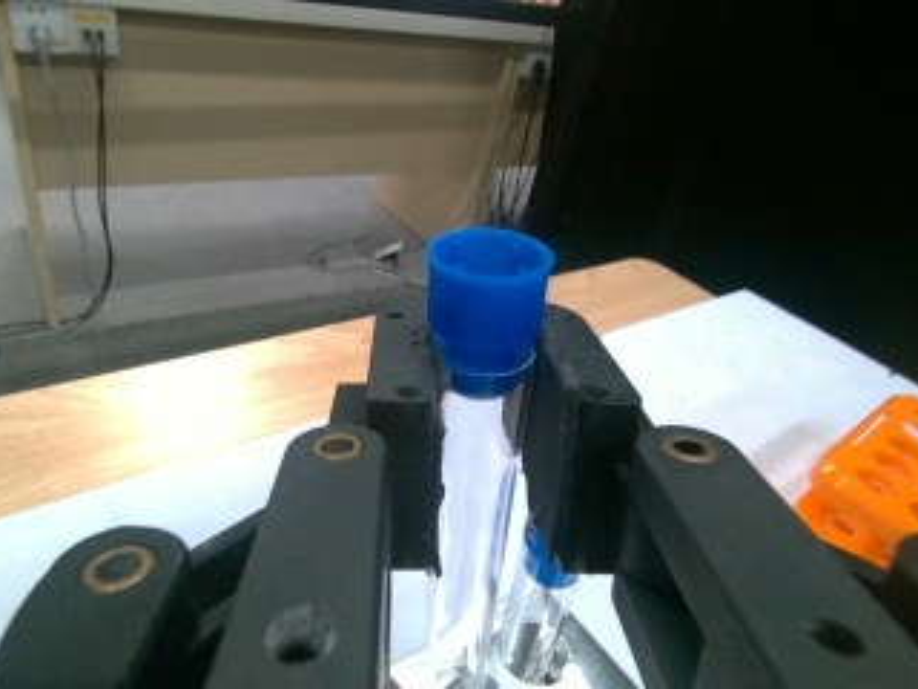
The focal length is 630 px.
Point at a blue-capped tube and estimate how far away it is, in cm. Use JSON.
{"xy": [480, 466], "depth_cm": 9.8}
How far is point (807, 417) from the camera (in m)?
0.395
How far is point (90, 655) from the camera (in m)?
0.049
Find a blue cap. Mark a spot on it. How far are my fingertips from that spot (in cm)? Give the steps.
Where the fingertips would meet: at (465, 355), depth ≈ 11.2 cm
Blue cap: at (509, 308), depth ≈ 9.0 cm
Forward = object depth − fingertip depth = 9.0 − 11.2 = -2.2 cm
Right of the fingertips ≈ 0.5 cm
Down from the fingertips ≈ -0.7 cm
Total distance = √(forward² + right² + down²) = √((-2.2)² + 0.5² + (-0.7)²) = 2.4 cm
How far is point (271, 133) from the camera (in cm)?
143.8
